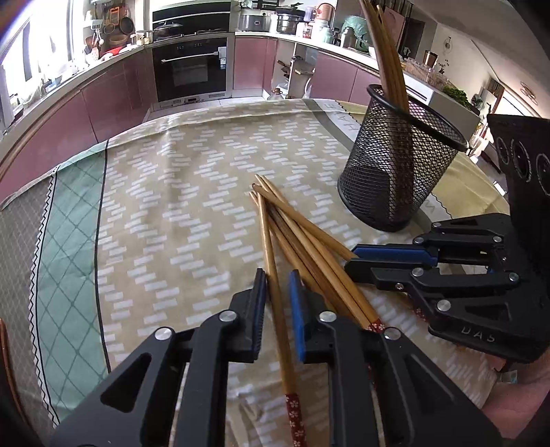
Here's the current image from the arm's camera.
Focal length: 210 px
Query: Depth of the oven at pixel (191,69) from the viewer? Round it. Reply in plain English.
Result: From where the picture was taken, the oven at pixel (191,69) is about 159 centimetres away.
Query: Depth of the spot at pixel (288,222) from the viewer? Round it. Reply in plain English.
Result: From where the picture was taken, the spot at pixel (288,222) is about 15 centimetres away.
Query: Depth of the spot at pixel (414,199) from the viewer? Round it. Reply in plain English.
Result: From where the picture was taken, the spot at pixel (414,199) is about 14 centimetres away.
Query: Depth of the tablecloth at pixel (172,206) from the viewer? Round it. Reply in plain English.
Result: From where the picture was taken, the tablecloth at pixel (172,206) is about 15 centimetres away.
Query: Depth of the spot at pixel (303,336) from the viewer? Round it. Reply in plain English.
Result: From where the picture was taken, the spot at pixel (303,336) is about 7 centimetres away.
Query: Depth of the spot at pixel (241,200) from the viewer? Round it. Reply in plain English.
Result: From where the picture was taken, the spot at pixel (241,200) is about 17 centimetres away.
